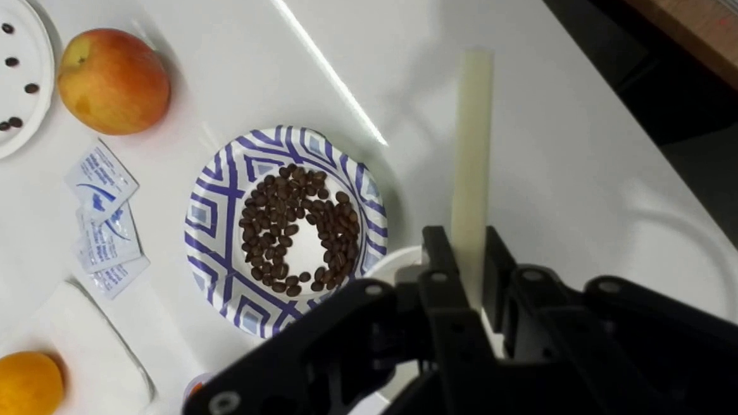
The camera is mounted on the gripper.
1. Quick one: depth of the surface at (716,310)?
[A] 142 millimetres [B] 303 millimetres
B
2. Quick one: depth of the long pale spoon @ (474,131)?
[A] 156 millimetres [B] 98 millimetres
A
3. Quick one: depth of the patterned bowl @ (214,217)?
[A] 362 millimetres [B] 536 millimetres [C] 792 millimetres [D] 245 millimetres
A
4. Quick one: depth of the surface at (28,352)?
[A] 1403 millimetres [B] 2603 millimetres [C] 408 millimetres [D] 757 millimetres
C
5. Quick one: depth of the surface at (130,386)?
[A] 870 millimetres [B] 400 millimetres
B
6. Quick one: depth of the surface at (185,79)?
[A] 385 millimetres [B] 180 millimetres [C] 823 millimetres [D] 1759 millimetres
A
